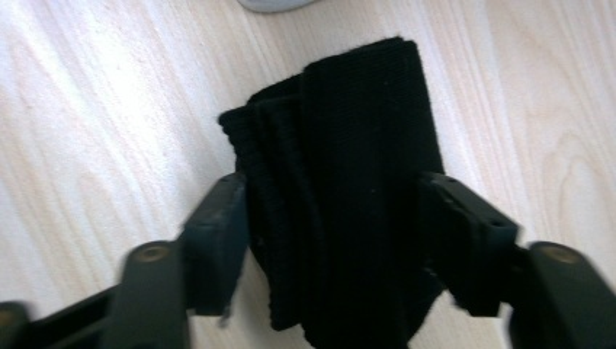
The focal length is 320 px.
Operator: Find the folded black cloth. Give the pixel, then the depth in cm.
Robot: column 356, row 124, 9 cm
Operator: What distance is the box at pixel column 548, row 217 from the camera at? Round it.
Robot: Box not visible.
